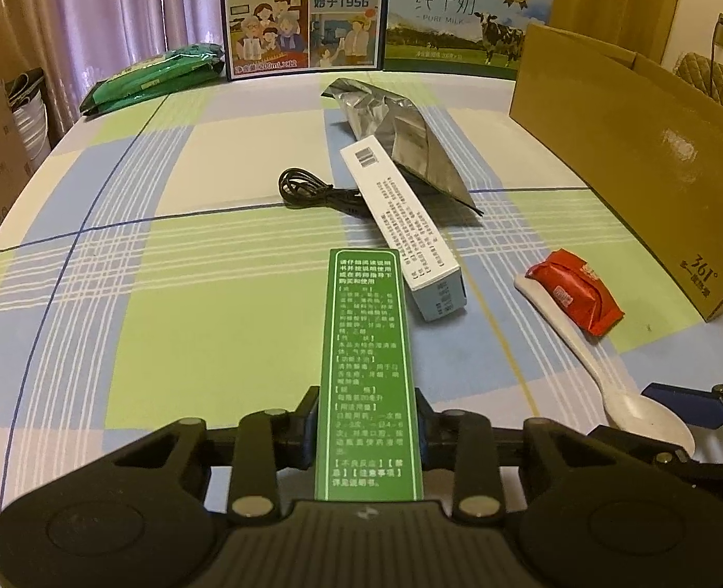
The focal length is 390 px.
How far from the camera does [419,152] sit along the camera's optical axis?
250 mm

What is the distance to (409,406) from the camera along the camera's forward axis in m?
0.114

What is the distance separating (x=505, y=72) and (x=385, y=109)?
1.344ft

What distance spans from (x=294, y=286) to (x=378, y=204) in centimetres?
6.9

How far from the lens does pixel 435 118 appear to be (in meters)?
0.400

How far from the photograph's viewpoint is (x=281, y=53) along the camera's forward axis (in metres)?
0.461

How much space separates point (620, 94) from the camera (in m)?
0.251

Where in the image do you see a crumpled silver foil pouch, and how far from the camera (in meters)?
(401, 129), 0.251 meters

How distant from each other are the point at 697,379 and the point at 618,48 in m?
0.441

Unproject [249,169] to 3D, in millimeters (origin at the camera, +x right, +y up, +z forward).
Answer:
(-97, 108, 315)

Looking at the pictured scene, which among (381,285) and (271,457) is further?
(381,285)

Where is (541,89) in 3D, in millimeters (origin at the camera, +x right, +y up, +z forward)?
(198, 227, 352)

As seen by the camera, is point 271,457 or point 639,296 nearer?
point 271,457

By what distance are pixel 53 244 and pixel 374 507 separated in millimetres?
331

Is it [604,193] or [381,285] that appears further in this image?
[604,193]

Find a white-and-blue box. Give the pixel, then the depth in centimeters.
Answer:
(405, 228), 19.9 centimeters

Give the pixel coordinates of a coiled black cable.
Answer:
(313, 189)

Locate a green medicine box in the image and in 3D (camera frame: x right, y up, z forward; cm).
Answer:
[367, 374], at (0.2, -2.6, 12.2)

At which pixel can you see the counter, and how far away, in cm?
(162, 306), 21.4 cm

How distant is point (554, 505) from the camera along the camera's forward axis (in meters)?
0.055

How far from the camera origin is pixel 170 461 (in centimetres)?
7.2

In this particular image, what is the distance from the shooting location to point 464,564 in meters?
0.046
